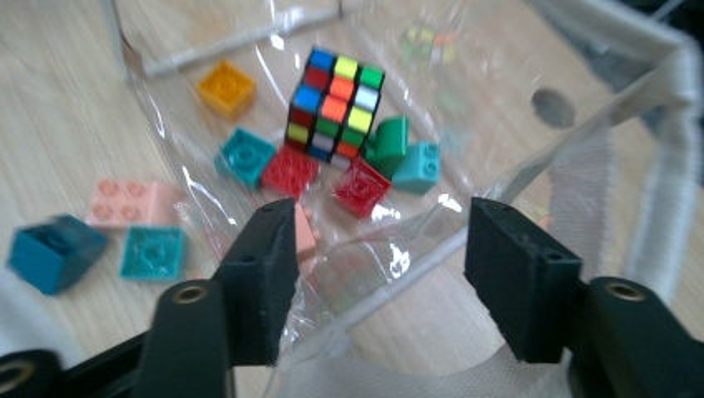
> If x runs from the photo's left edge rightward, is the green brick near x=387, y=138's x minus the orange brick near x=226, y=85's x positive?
Yes.
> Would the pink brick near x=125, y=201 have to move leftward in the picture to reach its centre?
No.
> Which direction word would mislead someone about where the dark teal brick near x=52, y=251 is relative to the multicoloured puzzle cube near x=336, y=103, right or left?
Right.
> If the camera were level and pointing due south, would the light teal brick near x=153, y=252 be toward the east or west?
East.
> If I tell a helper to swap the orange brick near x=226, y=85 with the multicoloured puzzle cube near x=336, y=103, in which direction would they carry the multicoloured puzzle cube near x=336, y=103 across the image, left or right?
Left.
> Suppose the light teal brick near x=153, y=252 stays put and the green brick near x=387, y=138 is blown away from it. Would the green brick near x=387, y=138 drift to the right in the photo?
Yes.
